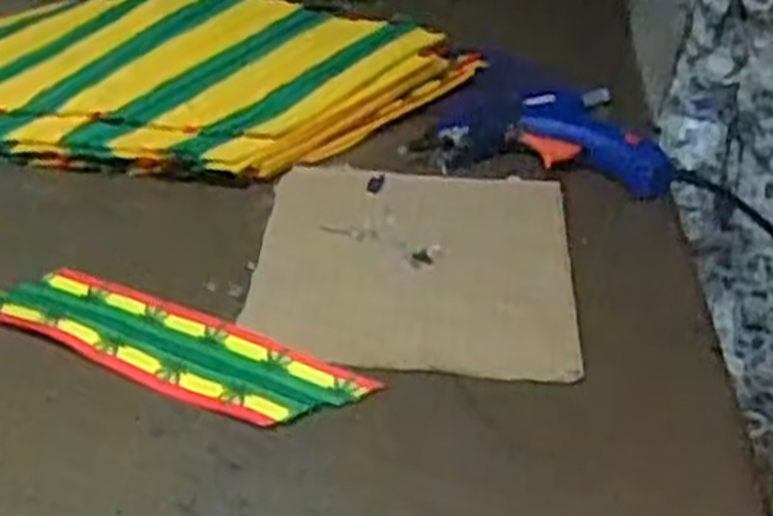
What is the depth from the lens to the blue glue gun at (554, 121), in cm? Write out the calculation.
Edges: (435, 127), (676, 168)
Physical size across the view ≈ 14.8 cm
Apparent size = √((676 − 435)² + (168 − 127)²) = 244 px
Focal length ≈ 1050 px
Depth = focal length × physical size ÷ apparent size = 1050 × 14.8 ÷ 244 = 63.7 cm
